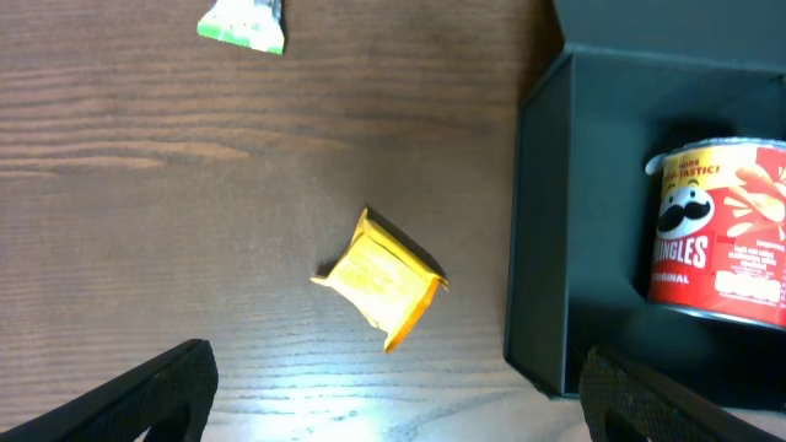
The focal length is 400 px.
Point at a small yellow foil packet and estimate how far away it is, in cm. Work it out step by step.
Pixel: (381, 276)
Endpoints: (345, 253), (419, 318)
Size in the image = √((419 - 345)² + (318 - 253)²) = 98 px
True size ≈ 6.2 cm
Depth = focal length · true size / size in the image = 400 · 6.2 / 98 = 25.3 cm
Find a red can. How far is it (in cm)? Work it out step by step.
Pixel: (719, 257)
Endpoints: (716, 317), (732, 138)
Size in the image = √((732 - 716)² + (317 - 138)²) = 180 px
True size ≈ 10.4 cm
Depth = focal length · true size / size in the image = 400 · 10.4 / 180 = 23.1 cm
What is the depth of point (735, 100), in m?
0.24
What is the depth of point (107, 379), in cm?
26.6
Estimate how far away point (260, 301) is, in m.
0.27
